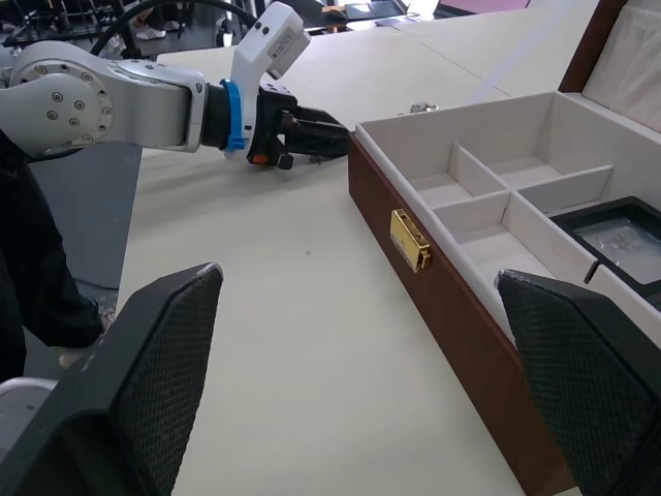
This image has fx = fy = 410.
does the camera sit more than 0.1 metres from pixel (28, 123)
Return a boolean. True
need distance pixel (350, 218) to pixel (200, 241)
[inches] Close to 4.2 inches.
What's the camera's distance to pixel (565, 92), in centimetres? Looks like 30.7 centimetres.
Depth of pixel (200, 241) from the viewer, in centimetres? It's 28.0 centimetres away.
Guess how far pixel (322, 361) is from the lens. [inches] Roughly 8.0 inches.
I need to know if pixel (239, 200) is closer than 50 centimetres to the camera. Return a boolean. True
